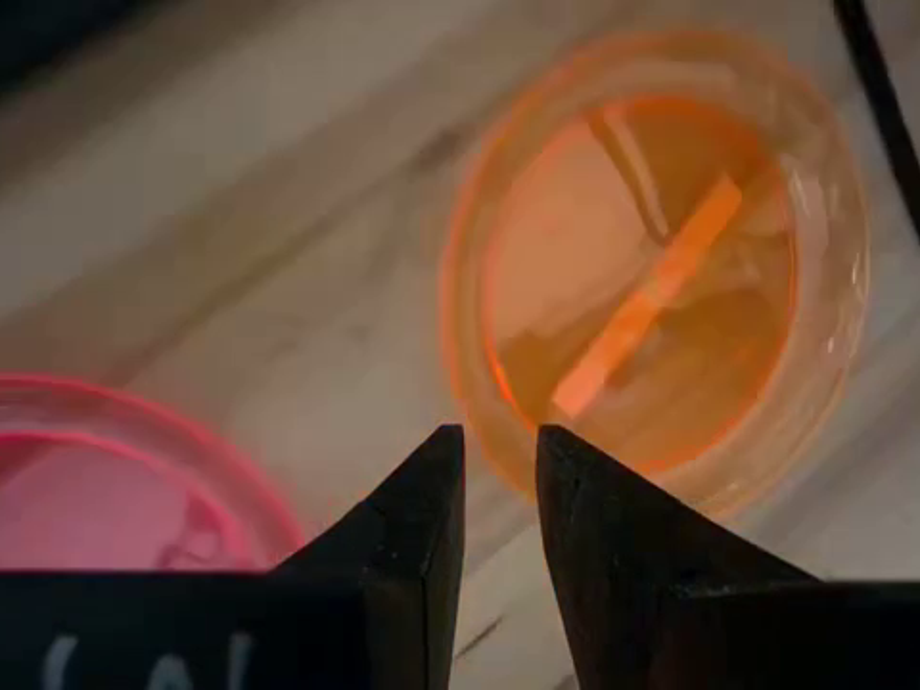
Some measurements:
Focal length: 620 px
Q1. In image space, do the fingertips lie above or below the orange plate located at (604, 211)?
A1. below

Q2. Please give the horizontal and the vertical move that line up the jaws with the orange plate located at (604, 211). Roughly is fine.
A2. 36 millimetres to the right, 31 millimetres up

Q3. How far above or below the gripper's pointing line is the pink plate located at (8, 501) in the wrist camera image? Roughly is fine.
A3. 31 millimetres down

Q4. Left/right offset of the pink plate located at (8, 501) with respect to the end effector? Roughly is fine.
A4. 121 millimetres to the left

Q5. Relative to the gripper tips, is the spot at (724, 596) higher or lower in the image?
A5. lower

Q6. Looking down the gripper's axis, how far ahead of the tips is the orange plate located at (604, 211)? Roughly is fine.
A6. 98 millimetres

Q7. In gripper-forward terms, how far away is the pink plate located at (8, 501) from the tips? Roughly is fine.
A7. 33 millimetres

